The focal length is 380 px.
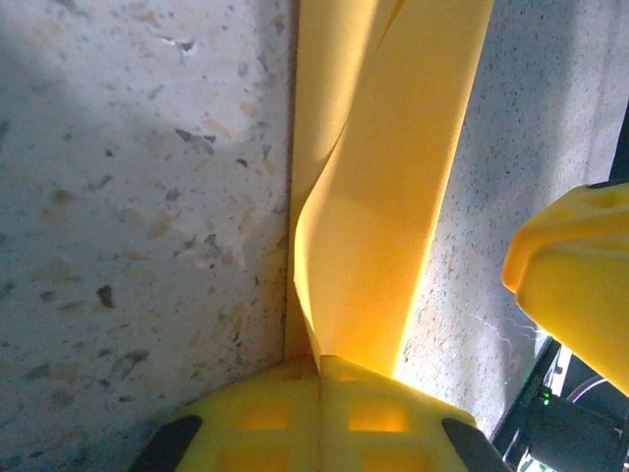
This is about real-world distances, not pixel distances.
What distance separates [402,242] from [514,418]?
31.8 centimetres

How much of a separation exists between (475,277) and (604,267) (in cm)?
10.3

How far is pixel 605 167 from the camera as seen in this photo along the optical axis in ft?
1.361

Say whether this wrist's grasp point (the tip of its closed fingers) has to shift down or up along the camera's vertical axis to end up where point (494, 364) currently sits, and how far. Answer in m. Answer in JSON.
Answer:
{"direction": "down", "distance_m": 0.048}

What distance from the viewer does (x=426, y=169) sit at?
0.318 ft

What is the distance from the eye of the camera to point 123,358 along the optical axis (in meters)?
0.058

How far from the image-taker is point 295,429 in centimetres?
6.1

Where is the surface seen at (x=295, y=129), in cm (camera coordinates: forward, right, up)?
(7.1, -0.4, 2.0)

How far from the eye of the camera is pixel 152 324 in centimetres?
6.0

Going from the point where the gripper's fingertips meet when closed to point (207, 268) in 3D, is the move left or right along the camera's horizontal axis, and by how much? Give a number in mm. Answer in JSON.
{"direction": "left", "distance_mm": 19}

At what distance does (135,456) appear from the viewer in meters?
0.063

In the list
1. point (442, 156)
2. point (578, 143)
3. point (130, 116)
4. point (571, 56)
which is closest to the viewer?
point (130, 116)

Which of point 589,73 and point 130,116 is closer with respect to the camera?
point 130,116

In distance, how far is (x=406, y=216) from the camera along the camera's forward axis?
97mm

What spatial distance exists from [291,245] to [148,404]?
3.8cm

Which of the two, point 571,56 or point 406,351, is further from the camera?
point 571,56

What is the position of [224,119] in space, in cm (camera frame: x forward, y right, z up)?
(6.1, -1.4, 1.8)

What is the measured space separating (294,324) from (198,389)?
0.024 m

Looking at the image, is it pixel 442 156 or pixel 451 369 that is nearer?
pixel 442 156

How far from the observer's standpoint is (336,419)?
63mm

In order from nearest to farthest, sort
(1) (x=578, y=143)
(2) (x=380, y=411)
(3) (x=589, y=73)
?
(2) (x=380, y=411) → (3) (x=589, y=73) → (1) (x=578, y=143)

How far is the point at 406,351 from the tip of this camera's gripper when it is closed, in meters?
0.052

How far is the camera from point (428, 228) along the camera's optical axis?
101 mm

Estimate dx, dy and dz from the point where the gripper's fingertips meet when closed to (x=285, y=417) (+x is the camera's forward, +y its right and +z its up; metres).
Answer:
(-0.023, -0.007, 0.001)

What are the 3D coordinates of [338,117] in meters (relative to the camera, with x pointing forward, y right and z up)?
(0.075, 0.005, 0.023)

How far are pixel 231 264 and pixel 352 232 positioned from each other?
3.1 cm

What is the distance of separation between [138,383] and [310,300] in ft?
0.122
